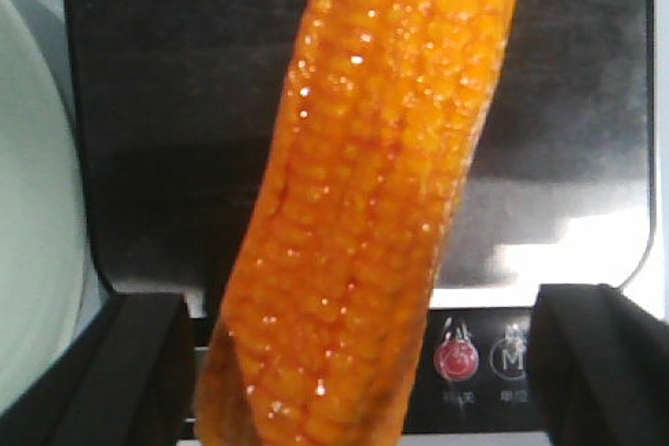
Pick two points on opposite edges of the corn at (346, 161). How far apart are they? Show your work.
Real size ~ 3.7 cm
Edge pixels: (273, 141), (460, 193)
Size in pixels = sqrt((460 - 273)**2 + (193 - 141)**2) = 194 px
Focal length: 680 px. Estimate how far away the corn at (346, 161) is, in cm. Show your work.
Depth = focal length * real size / size in pixels = 680 * 3.7 / 194 = 13.0 cm
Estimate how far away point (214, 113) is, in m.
0.163
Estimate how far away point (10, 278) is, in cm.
20.4
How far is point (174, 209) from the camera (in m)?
0.166
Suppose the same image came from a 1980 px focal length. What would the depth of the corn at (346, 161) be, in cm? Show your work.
Depth = focal length * real size / size in pixels = 1980 * 3.7 / 194 = 37.8 cm
